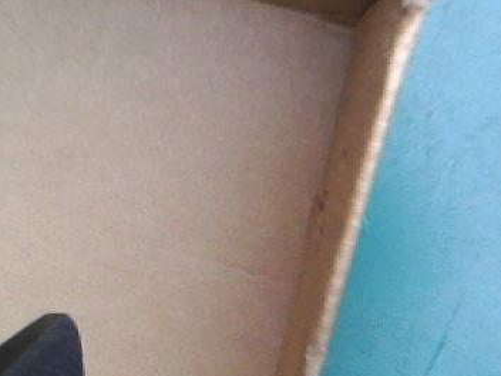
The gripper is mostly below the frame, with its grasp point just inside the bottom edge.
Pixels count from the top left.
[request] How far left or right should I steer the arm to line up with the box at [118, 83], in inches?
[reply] left 2.5 in
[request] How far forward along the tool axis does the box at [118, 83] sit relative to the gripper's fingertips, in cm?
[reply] 14.5 cm
